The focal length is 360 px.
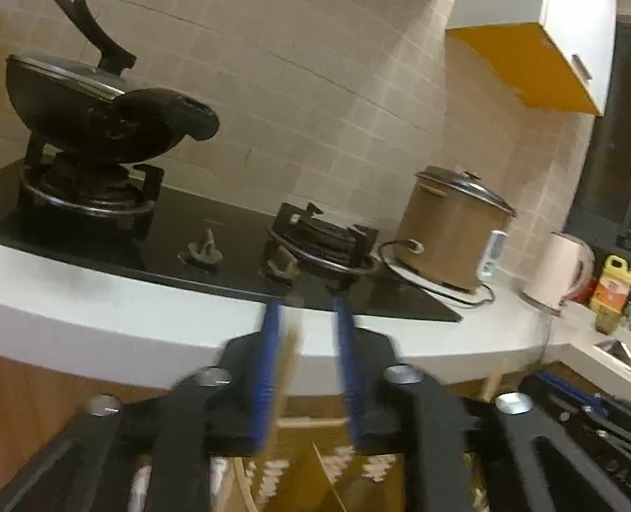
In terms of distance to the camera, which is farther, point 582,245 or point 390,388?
point 582,245

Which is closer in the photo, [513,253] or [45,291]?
[45,291]

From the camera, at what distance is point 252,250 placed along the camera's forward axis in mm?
502

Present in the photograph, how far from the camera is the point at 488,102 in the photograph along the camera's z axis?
107.6cm

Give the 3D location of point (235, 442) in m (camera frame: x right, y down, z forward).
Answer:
(-0.016, 0.039, 0.067)

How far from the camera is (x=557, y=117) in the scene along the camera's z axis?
106.1cm

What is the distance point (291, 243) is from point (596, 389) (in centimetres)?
74.6

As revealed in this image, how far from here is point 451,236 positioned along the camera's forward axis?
758 mm

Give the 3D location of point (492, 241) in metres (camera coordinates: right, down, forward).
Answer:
(0.399, -0.025, 0.751)

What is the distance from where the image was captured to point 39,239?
10.80 inches

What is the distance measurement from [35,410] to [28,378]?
4.4cm

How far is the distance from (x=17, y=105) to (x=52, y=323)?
31.9 cm

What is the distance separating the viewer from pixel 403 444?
0.067 m

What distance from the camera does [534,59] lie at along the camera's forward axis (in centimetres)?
80.2

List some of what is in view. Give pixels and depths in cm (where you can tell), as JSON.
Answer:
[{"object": "blurred wooden chopstick", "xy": [285, 361]}, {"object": "orange-bottomed cupboard", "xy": [546, 46], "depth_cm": 70.2}, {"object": "beige slotted utensil basket", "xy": [310, 499], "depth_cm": 16.5}]

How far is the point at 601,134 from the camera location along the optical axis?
1202 mm

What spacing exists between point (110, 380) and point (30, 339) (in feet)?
0.232

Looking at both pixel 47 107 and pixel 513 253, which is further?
pixel 513 253
